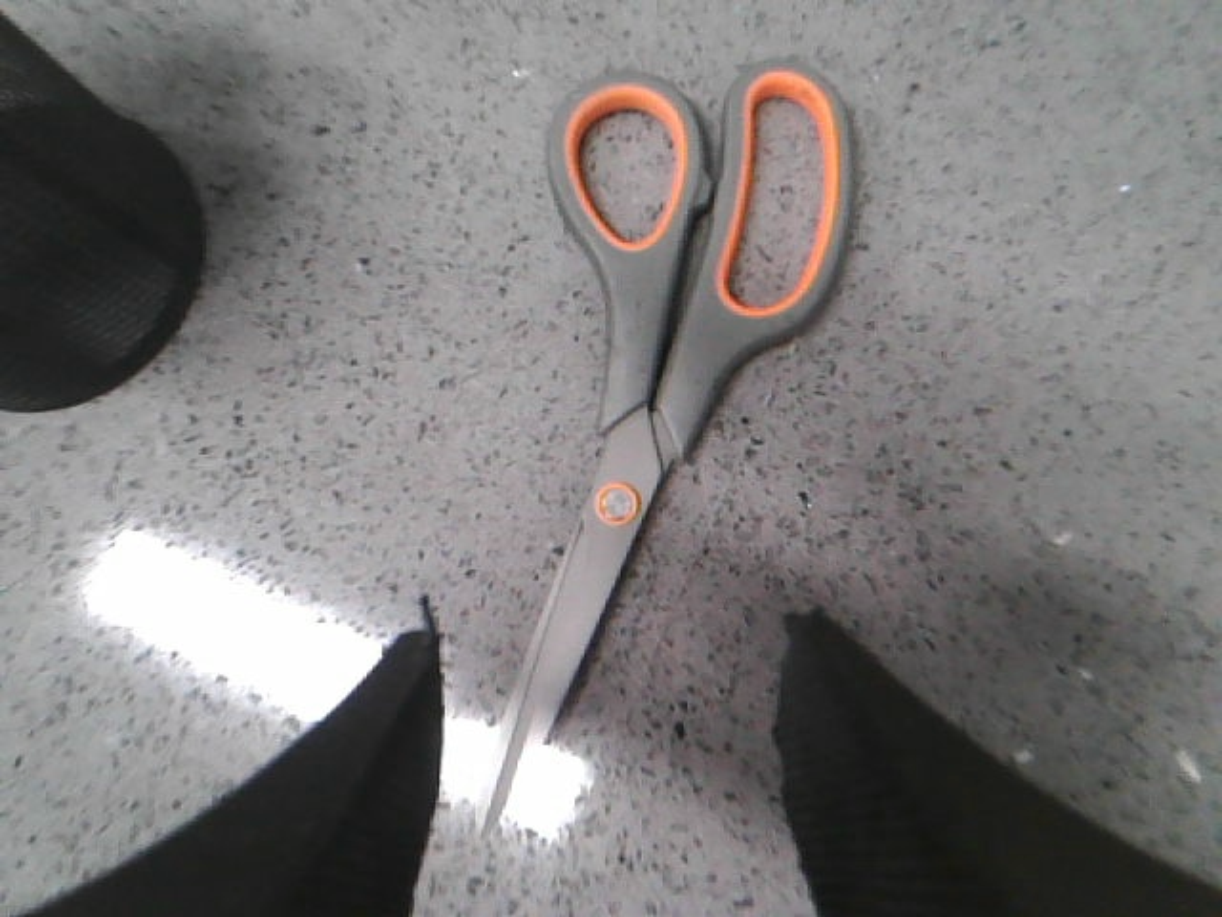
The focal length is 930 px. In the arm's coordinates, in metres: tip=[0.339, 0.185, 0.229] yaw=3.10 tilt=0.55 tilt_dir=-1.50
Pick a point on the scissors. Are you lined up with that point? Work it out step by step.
Scissors: at (676, 344)
Where the gripper would land: (653, 653)
Error right in the picture ≈ 0.009 m
Error up in the picture ≈ 0.074 m
Picture right, in the arm's axes = (cos(yaw), sin(yaw)) = (cos(3.10), sin(3.10)) = (-0.999, 0.042)
Picture up, in the arm's axes = (-sin(yaw), cos(yaw)) = (-0.042, -0.999)
Move = error right × picture right + error up × picture up = 0.009 × (-0.999, 0.042) + 0.074 × (-0.042, -0.999) = (-0.012, -0.074) m
Target = tip + move = (0.339, 0.185) + (-0.012, -0.074) = (0.327, 0.111) m
Length of the move = √((-0.012)² + (-0.074)²) = 0.075 m
Lined up (within 0.02 m)? 0.075 ≥ 0.02, so no
